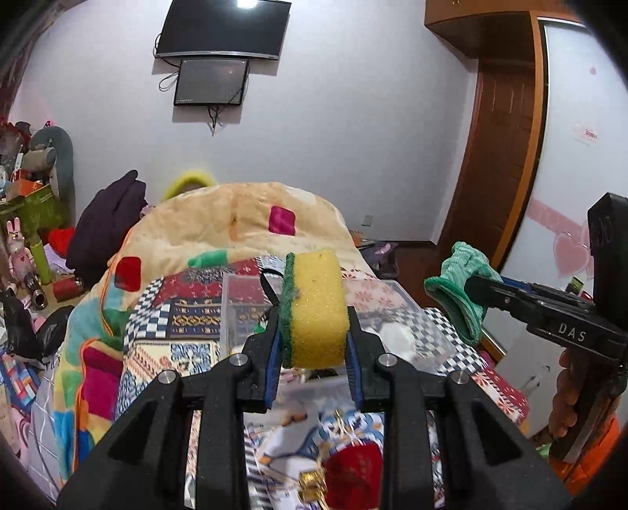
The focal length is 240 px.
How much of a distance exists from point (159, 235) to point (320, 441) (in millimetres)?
639

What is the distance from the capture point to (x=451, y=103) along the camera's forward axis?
1573mm

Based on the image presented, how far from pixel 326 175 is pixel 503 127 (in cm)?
159.2

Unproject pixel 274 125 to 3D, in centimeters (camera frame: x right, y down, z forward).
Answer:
(-24.1, -77.5, 130.1)

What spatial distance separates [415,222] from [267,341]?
2.24 meters

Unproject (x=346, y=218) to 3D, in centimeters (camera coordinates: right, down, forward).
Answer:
(24.6, -26.8, 181.5)

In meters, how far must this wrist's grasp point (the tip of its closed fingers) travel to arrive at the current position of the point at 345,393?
0.12

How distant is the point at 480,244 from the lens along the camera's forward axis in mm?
1701

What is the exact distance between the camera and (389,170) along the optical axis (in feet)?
5.65

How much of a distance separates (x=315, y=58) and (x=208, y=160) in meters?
0.93

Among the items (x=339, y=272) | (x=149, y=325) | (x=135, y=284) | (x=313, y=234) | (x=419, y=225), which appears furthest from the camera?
(x=419, y=225)

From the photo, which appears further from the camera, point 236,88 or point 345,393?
point 236,88

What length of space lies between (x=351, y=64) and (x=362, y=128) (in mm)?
474

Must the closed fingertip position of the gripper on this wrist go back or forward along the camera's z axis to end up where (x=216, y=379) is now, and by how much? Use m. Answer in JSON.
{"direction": "back", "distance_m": 0.068}

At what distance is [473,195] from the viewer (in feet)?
5.77

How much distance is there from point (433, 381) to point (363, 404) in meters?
0.03

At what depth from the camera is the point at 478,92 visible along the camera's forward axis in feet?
4.78

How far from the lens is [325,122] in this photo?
1.39 metres

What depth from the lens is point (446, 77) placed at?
1426 mm

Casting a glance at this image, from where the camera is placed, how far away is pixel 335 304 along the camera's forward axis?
0.10 m

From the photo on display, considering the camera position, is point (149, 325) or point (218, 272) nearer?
point (149, 325)

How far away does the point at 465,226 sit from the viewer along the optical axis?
1.86 meters

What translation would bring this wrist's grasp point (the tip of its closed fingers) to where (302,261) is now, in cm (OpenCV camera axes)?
(-0.6, -3.0, 0.1)

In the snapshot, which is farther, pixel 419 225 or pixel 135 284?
pixel 419 225

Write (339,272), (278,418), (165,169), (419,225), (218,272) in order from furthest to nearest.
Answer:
(419,225)
(165,169)
(218,272)
(278,418)
(339,272)

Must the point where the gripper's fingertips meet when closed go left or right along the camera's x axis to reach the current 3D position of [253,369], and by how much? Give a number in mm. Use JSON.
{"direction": "left", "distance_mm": 20}

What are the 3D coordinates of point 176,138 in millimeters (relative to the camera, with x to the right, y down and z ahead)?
(-810, -675, 1127)
